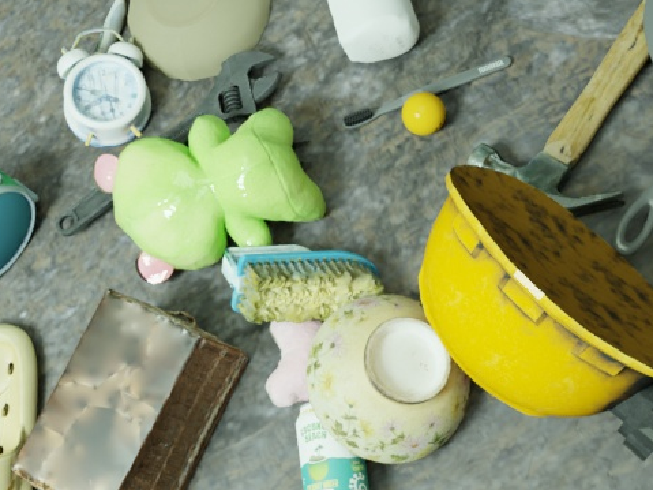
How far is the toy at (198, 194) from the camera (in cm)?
115.4
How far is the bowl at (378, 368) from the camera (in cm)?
103.5
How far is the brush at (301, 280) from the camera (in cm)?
110.7
